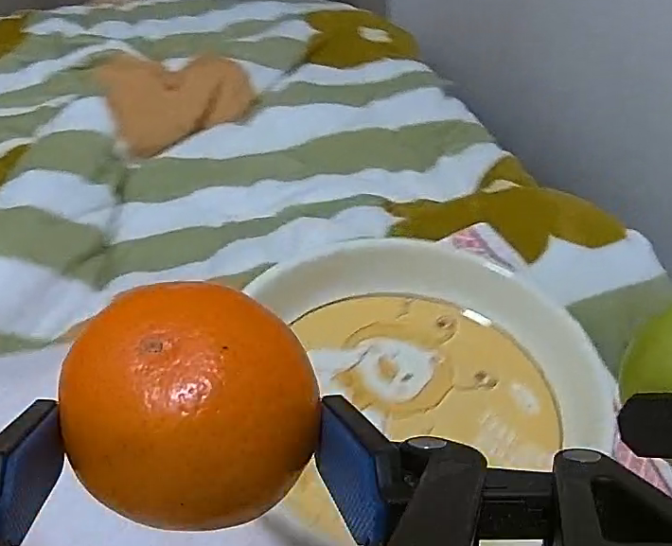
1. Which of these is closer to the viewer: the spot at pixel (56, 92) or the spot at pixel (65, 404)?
spot at pixel (65, 404)
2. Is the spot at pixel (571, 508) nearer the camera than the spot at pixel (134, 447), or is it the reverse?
spot at pixel (571, 508)
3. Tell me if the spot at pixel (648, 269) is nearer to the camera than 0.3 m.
no
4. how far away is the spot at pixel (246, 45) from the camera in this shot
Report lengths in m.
1.002
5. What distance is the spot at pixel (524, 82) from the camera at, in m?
1.055
